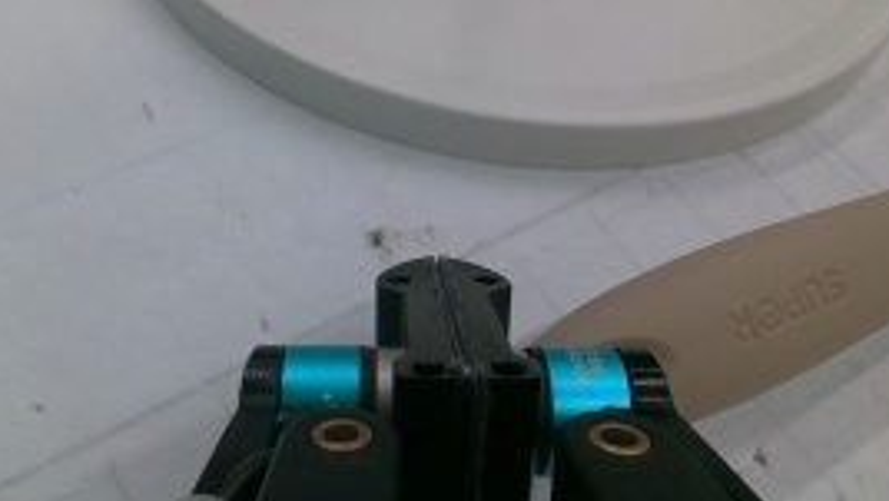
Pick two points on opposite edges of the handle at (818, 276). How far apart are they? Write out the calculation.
Real size ≈ 2.0 cm
Opposite edges: (794, 219), (849, 347)
Size in pixels = √((849 - 794)² + (347 - 219)²) = 139 px
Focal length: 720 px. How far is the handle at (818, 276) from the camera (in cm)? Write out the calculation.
Distance from the camera = focal length × real size / size in pixels = 720 × 2.0 / 139 = 10.4 cm
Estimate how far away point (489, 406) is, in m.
0.076
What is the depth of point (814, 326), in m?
0.099
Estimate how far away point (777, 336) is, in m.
0.097
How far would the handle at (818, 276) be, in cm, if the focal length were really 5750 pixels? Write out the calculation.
Distance from the camera = focal length × real size / size in pixels = 5750 × 2.0 / 139 = 82.7 cm
